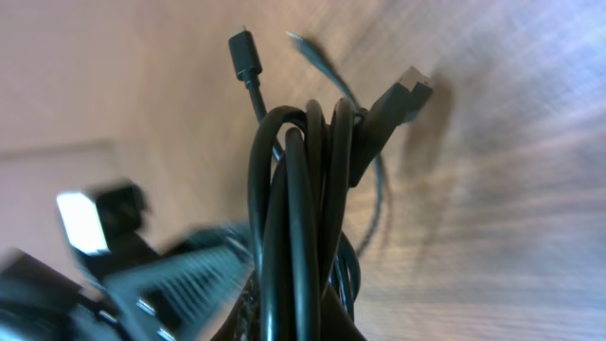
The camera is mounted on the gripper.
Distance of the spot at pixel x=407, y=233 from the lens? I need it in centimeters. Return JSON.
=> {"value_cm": 20.3}
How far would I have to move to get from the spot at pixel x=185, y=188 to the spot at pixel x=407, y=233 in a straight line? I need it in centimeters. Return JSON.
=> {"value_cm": 39.8}
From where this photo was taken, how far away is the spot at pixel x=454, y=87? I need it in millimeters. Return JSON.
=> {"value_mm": 160}
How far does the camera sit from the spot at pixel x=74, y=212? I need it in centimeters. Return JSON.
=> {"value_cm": 20.7}
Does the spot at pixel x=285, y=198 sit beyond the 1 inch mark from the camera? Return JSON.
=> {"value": true}
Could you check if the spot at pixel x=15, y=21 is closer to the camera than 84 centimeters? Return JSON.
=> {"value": true}
